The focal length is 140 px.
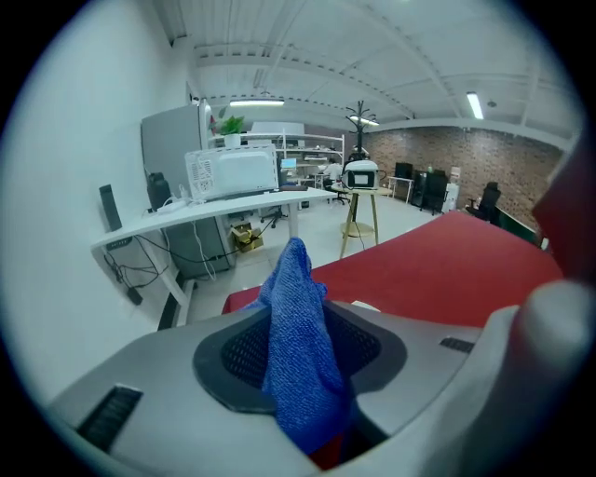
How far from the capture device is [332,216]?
2665 mm

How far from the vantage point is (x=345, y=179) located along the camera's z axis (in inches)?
46.75

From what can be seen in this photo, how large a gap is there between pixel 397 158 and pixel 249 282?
5497 millimetres

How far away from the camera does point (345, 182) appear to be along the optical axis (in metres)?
1.196

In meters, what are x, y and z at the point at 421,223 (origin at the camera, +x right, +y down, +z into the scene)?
(2.429, -0.252, 2.313)

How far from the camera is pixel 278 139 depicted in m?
3.383

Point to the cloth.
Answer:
(296, 346)

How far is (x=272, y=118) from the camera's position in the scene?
3.519 metres

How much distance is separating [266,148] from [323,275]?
2.332 feet

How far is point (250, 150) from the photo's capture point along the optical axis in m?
0.621

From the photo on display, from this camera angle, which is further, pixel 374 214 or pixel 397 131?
pixel 397 131

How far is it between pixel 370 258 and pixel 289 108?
4.780 metres

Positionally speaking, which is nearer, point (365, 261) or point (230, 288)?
point (365, 261)

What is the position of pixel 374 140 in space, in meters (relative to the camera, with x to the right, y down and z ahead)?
(2.834, -3.646, 4.394)

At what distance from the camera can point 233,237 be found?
1610 millimetres

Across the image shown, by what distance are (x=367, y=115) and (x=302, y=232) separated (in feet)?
15.011

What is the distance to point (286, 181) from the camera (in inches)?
82.65

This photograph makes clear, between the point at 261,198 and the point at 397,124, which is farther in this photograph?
the point at 397,124
